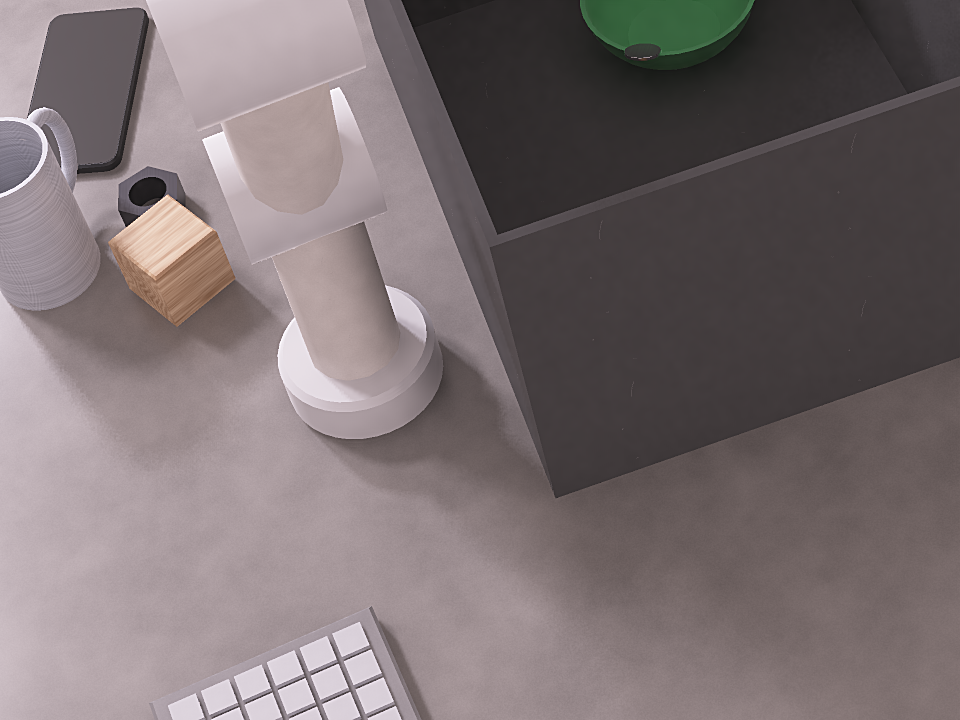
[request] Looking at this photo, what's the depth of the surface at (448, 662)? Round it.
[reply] About 1.2 meters
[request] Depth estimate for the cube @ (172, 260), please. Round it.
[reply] About 1.3 meters
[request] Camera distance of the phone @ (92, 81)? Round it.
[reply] About 1.5 meters
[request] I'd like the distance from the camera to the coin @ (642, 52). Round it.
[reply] About 1.4 meters
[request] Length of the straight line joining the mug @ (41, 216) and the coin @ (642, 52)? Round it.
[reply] About 0.4 meters
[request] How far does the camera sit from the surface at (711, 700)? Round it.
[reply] About 1.2 meters
